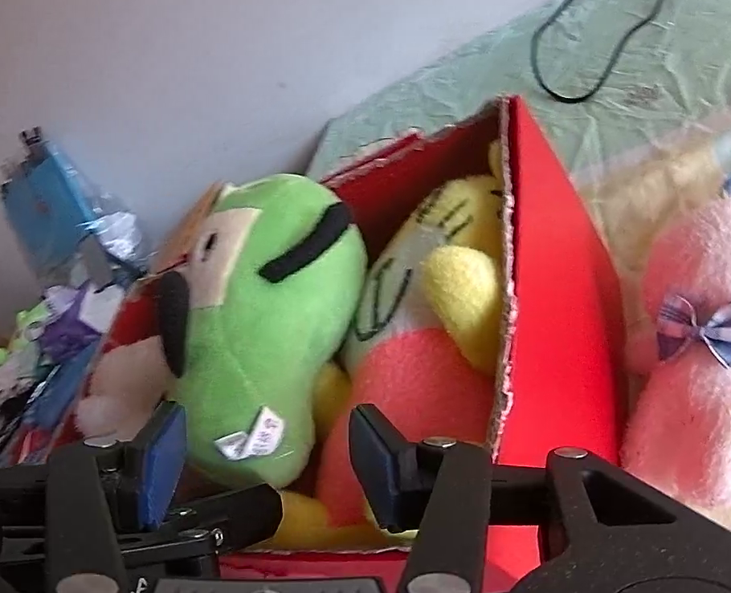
Q: Camera distance of the spot at pixel column 680, row 351? In centimetres, please. A rough figure will do.
A: 21 centimetres
Q: Can you tell if the spot at pixel column 554, row 562 is closer to the camera than the spot at pixel column 17, row 202? (Y/N)
A: Y
Q: Give the pixel coordinates of a checked bow. Answer NOT_FOUND if you can't see it.
A: column 730, row 342
Q: Please report the distance between the lens and the green toy seen at column 265, row 310. In centimetres, please. A rough figure will do. Answer NOT_FOUND if you can't see it.
A: 21 centimetres
